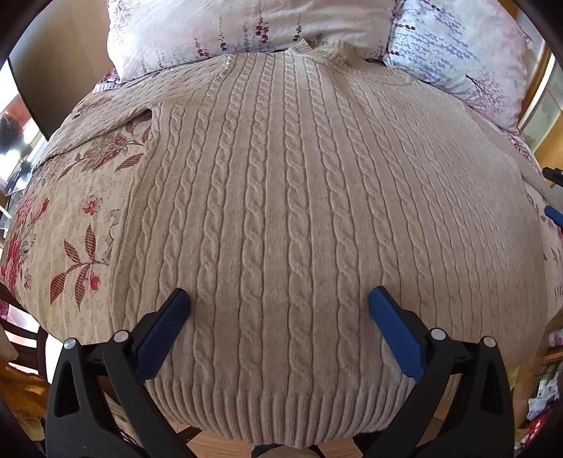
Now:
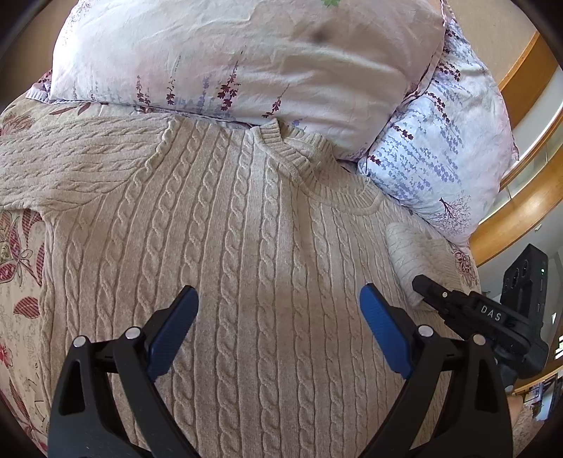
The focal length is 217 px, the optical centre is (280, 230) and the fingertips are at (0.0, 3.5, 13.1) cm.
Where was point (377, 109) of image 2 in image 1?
[375, 14]
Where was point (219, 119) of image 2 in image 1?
[263, 51]
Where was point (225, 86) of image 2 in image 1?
[259, 27]
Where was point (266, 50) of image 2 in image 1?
out of view
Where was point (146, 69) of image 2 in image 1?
[199, 32]
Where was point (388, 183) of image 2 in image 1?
[413, 68]
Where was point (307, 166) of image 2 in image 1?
[334, 57]
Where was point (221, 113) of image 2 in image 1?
[264, 46]
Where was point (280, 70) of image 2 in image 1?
[289, 6]
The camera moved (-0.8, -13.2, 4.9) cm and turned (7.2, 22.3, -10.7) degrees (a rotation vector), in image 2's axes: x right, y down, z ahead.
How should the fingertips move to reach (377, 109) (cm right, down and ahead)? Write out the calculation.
Match in image 1: (375, 14)
Lens distortion: too large to triangulate
Depth: about 23.9 cm
Right of the camera: about 13.1 cm
Down from the camera: about -16.4 cm
Offset = (right, down, depth) - fingertips = (13.1, -16.4, 23.9) - (0.0, 3.5, 13.1) = (13.1, -19.9, 10.8) cm
Between the fingers? no
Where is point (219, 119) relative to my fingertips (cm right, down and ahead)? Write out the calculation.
Match in image 1: (263, 51)
Lens distortion: too large to triangulate
Depth: about 22.9 cm
Right of the camera: about -7.3 cm
Down from the camera: about -13.4 cm
Offset = (right, down, depth) - fingertips = (-7.3, -13.4, 22.9) - (0.0, 3.5, 13.1) = (-7.3, -16.9, 9.8) cm
Between the fingers? no
